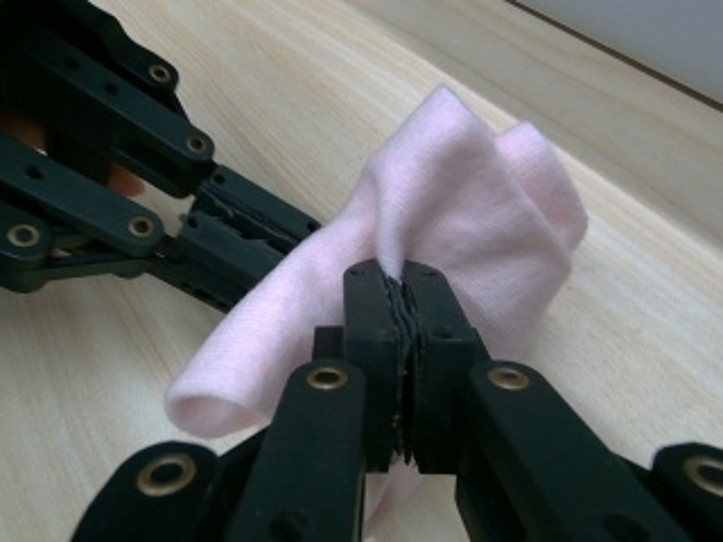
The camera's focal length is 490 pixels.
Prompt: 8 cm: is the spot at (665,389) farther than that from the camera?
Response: Yep.

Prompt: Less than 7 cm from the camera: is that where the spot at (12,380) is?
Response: Nope.

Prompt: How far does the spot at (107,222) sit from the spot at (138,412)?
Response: I'd say 7.2 cm.

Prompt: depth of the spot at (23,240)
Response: Somewhere near 9.6 cm.

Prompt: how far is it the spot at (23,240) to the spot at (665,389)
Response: Approximately 15.3 cm.

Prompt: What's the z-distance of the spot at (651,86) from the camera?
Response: It's about 16.8 cm away.

